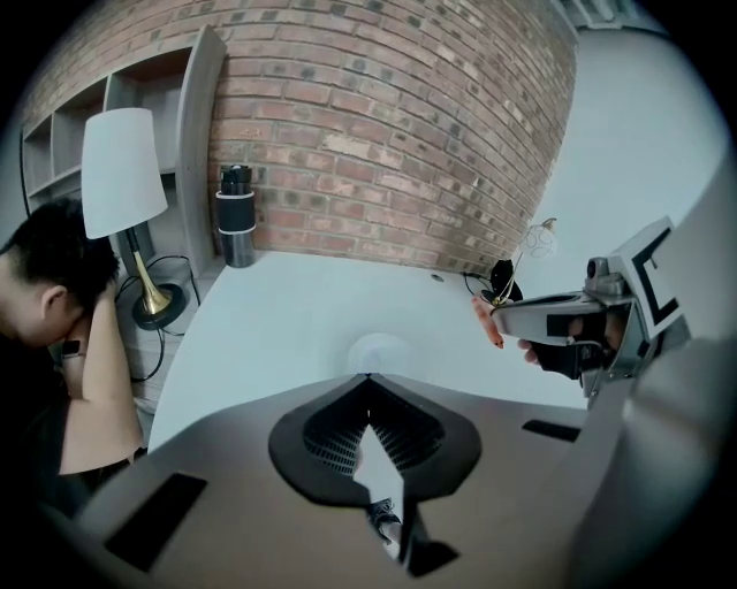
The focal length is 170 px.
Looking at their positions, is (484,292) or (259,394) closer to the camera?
(259,394)

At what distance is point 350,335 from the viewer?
13.11 inches

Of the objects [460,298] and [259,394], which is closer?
[259,394]

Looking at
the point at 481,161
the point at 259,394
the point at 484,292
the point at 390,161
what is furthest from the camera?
the point at 484,292

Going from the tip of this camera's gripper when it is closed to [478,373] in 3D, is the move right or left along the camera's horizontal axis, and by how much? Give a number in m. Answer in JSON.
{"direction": "right", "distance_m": 0.244}

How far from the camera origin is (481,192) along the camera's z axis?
1.798 ft

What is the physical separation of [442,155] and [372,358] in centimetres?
61.1

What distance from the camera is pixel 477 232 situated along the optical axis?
2.180 feet

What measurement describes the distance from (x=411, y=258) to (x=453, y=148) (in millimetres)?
413

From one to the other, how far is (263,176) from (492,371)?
29.90 inches

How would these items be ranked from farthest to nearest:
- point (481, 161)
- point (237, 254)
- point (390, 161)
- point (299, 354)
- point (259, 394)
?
1. point (481, 161)
2. point (390, 161)
3. point (237, 254)
4. point (299, 354)
5. point (259, 394)

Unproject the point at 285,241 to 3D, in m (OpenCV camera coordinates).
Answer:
(-0.249, -0.155, 0.500)

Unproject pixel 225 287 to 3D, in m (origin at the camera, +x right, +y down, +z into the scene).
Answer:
(-0.320, -0.009, 0.334)

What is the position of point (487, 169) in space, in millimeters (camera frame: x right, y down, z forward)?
(454, -452, 489)

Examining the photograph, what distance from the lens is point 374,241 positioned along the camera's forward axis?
1.898ft

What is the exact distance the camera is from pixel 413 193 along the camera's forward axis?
0.51 meters

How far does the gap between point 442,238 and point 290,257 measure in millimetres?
560

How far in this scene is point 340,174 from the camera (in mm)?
423

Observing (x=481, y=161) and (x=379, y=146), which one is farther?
(x=481, y=161)

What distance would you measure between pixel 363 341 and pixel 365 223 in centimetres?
37.7

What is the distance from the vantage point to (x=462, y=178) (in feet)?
1.64

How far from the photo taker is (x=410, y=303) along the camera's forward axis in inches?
18.82

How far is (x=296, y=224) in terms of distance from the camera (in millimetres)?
480

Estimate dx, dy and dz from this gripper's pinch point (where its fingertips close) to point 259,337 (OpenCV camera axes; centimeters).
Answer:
(-19.2, 2.8, 16.1)

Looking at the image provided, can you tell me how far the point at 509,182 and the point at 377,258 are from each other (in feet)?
2.18

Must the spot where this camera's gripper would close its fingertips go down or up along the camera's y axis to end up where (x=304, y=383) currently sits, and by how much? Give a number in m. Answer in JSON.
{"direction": "down", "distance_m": 0.085}

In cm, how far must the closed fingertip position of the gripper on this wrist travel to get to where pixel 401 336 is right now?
26.8
